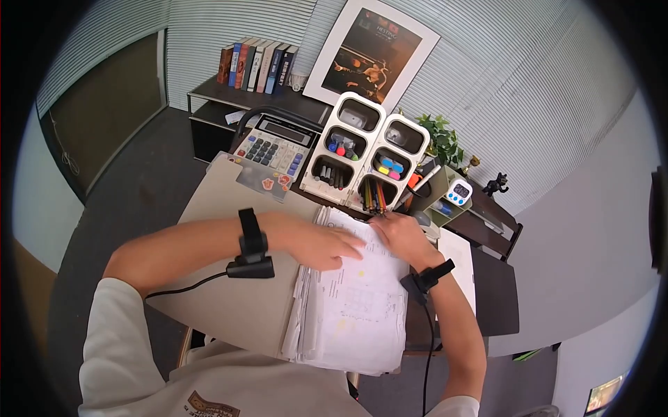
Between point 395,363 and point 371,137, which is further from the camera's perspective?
point 371,137

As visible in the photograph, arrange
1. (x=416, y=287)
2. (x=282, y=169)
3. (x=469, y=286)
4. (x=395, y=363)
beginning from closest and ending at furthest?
1. (x=395, y=363)
2. (x=416, y=287)
3. (x=282, y=169)
4. (x=469, y=286)

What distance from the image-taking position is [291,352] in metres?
0.278

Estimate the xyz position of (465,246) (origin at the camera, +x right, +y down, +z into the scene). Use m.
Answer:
(0.470, 0.097, 0.693)

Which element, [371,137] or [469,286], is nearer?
[371,137]

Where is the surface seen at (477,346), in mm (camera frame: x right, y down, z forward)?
(233, 214, 257)

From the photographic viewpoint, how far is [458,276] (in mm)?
631

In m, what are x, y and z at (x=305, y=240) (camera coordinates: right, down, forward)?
(-0.046, 0.027, 0.290)

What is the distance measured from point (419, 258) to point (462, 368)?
0.220 metres

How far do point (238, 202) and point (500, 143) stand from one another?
5.011 ft

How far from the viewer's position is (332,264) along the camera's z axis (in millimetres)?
322

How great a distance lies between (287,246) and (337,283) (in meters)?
0.145

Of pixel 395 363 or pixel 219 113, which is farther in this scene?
pixel 219 113

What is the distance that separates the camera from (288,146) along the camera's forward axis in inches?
18.51

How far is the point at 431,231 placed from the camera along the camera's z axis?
505 millimetres

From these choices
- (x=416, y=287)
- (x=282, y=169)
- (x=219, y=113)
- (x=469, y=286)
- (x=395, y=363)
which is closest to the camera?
(x=395, y=363)

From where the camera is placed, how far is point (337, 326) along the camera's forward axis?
1.100ft

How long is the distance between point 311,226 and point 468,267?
24.78 inches

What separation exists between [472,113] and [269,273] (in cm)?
134.3

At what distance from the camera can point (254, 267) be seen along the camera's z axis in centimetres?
27.5

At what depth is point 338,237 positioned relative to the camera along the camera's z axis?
347 millimetres

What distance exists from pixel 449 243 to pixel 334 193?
492 mm

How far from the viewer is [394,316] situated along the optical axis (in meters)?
0.373
